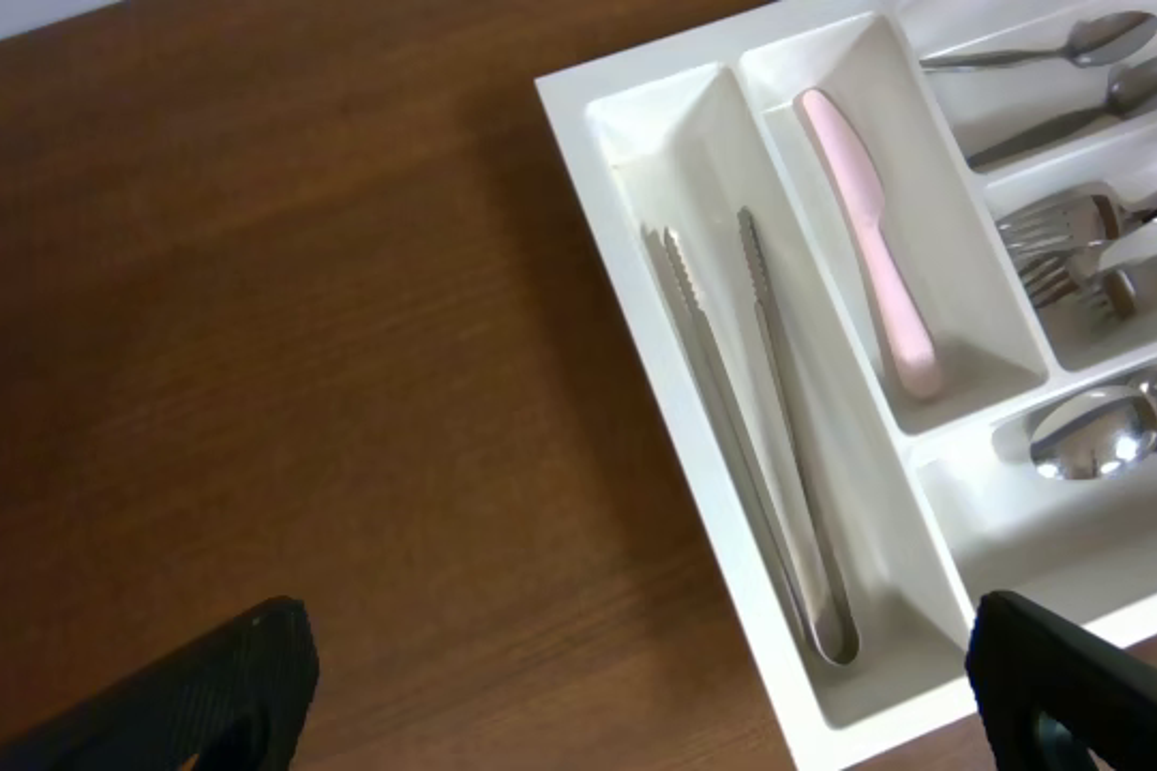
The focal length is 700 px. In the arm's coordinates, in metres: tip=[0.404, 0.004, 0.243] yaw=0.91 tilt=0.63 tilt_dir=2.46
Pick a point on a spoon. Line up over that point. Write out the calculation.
Spoon: pixel (1147, 86)
Going straight down, the gripper lands at: (637, 541)
Offset right in the image ~ 0.279 m
Offset up in the image ~ 0.247 m
Image right, in the arm's axes = (cos(yaw), sin(yaw)) = (cos(0.91), sin(0.91)) = (0.614, 0.790)
Image up, in the arm's axes = (-sin(yaw), cos(yaw)) = (-0.790, 0.614)
Move = offset right * image right + offset up * image up = 0.279 * (0.614, 0.790) + 0.247 * (-0.790, 0.614) = (-0.024, 0.372) m
Target = tip + move = (0.404, 0.004) + (-0.024, 0.372) = (0.380, 0.376) m
Length of the move = sqrt((-0.024)**2 + 0.372**2) = 0.373 m
Lined up before the move (within 0.02 m)? 0.373 >= 0.02, so no
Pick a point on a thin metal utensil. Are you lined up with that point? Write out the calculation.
Thin metal utensil: pixel (813, 581)
Going straight down, the gripper lands at: (637, 541)
Offset right in the image ~ 0.086 m
Offset up in the image ~ -0.018 m
Image right, in the arm's axes = (cos(yaw), sin(yaw)) = (cos(0.91), sin(0.91)) = (0.614, 0.790)
Image up, in the arm's axes = (-sin(yaw), cos(yaw)) = (-0.790, 0.614)
Move = offset right * image right + offset up * image up = 0.086 * (0.614, 0.790) + (-0.018) * (-0.790, 0.614) = (0.067, 0.057) m
Target = tip + move = (0.404, 0.004) + (0.067, 0.057) = (0.471, 0.061) m
Length of the move = sqrt(0.067**2 + 0.057**2) = 0.088 m
Lined up (within 0.02 m)? 0.088 >= 0.02, so no
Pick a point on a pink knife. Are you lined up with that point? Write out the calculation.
Pink knife: pixel (847, 161)
Going straight down, the gripper lands at: (637, 541)
Offset right in the image ~ 0.111 m
Offset up in the image ~ 0.200 m
Image right, in the arm's axes = (cos(yaw), sin(yaw)) = (cos(0.91), sin(0.91)) = (0.614, 0.790)
Image up, in the arm's axes = (-sin(yaw), cos(yaw)) = (-0.790, 0.614)
Move = offset right * image right + offset up * image up = 0.111 * (0.614, 0.790) + 0.200 * (-0.790, 0.614) = (-0.090, 0.210) m
Target = tip + move = (0.404, 0.004) + (-0.090, 0.210) = (0.314, 0.214) m
Length of the move = sqrt((-0.090)**2 + 0.210**2) = 0.228 m
Lined up (within 0.02 m)? 0.228 >= 0.02, so no
